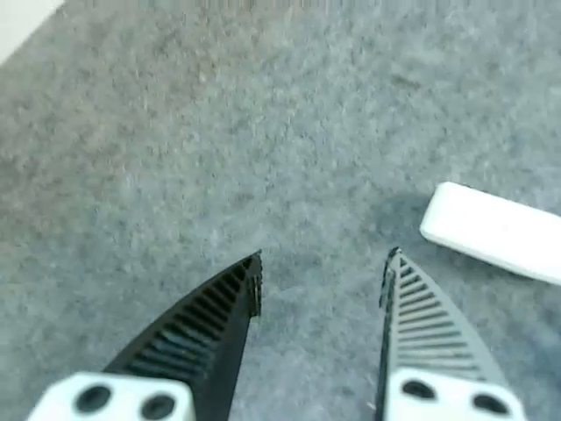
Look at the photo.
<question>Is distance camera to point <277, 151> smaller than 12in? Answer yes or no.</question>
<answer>yes</answer>
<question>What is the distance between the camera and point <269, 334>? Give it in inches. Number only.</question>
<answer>6.8</answer>
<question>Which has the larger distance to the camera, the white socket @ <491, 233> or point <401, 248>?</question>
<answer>point <401, 248></answer>
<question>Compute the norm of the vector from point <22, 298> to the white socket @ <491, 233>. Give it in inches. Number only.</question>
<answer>8.9</answer>
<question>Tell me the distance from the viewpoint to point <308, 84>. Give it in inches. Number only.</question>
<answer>7.5</answer>
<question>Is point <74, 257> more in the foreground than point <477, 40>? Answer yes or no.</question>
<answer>no</answer>
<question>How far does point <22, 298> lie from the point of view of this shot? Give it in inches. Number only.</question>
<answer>8.3</answer>
